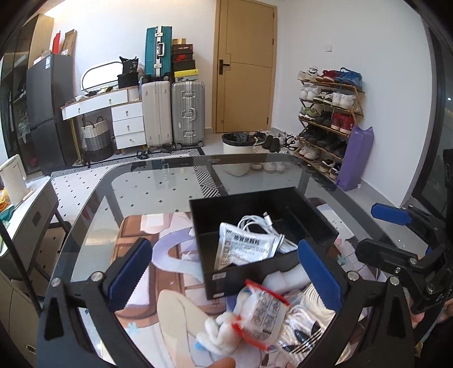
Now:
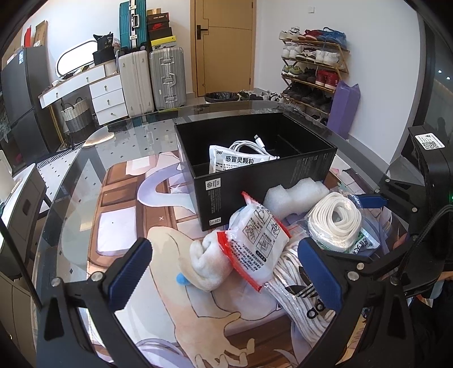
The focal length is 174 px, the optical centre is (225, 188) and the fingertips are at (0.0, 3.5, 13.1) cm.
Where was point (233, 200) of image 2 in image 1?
[236, 279]
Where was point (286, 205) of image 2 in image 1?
[283, 288]
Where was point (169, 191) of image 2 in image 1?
[180, 257]
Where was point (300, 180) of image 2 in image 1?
[298, 264]
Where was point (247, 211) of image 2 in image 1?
[252, 301]
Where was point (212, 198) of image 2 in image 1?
[218, 283]
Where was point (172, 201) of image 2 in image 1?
[182, 268]
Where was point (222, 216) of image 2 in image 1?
[225, 291]
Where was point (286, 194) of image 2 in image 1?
[283, 281]
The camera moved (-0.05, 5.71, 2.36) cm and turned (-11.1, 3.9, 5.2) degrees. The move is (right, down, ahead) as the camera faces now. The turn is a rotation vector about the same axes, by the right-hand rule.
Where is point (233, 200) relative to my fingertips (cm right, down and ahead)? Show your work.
Match in image 1: (236, 279)
Lens distortion: too large to triangulate
Depth ≈ 16.4 cm
Right of the camera = (x - centre x) · depth / focal length = (233 - 225) · 16.4 / 174 = 0.8 cm
Down from the camera = (y - centre y) · depth / focal length = (200 - 188) · 16.4 / 174 = 1.1 cm
Offset = (right, down, depth) - fingertips = (0.8, 1.1, 16.4) - (0.0, 3.5, 13.1) = (0.8, -2.4, 3.3) cm
Between the fingers? no
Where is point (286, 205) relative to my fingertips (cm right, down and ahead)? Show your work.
Match in image 1: (283, 288)
Lens distortion: too large to triangulate
Depth ≈ 16.4 cm
Right of the camera ≈ 6.0 cm
Down from the camera ≈ 1.7 cm
Offset = (right, down, depth) - fingertips = (6.0, 1.7, 16.4) - (0.0, 3.5, 13.1) = (6.0, -1.8, 3.3) cm
Between the fingers? no
